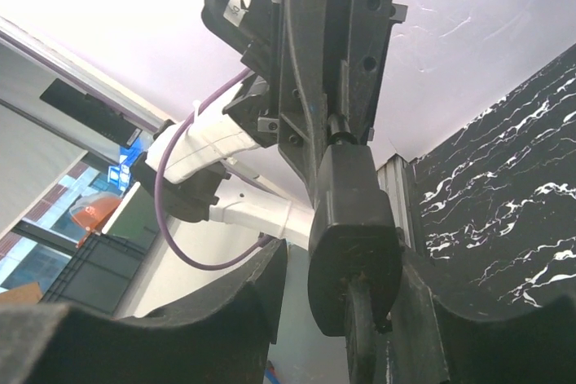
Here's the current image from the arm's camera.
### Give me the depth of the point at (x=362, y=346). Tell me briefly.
The depth at the point at (x=362, y=346) is 9.6 centimetres.

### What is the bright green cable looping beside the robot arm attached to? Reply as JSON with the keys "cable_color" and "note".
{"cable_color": "purple", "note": "The looping cable is purple, not bright green, and it runs along the robot arm."}

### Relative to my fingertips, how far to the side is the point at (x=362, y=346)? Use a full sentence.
Lining my fingers up with the point at (x=362, y=346) takes a sideways move of 0.7 centimetres right.

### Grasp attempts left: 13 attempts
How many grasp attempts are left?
There are 13 attempts left.

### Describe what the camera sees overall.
The view is tilted and shows dark gripper parts in the foreground, with a white and black robot arm and a loose cable behind them. A black surface with white marble-like veins is on the right, and a pale wall and a window are in the background.

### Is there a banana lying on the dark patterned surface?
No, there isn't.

